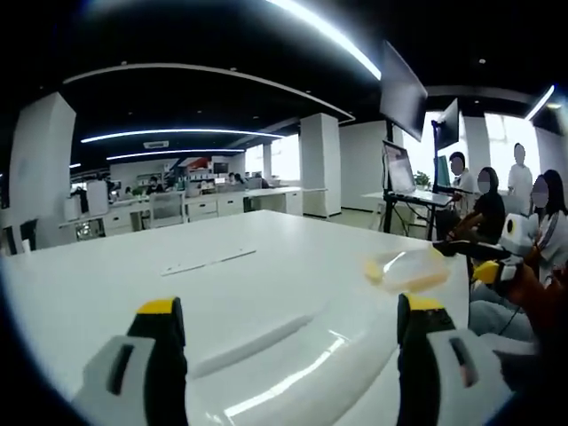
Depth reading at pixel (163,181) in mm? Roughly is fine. About 4791mm.
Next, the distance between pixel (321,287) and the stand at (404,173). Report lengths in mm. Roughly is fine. About 764mm.
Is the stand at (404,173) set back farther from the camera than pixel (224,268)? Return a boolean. True
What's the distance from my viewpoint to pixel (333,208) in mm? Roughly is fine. About 4620mm.
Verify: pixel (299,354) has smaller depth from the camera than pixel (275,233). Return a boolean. True
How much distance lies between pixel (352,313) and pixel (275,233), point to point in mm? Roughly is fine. About 512mm.
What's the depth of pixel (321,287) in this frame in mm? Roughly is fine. About 353mm.
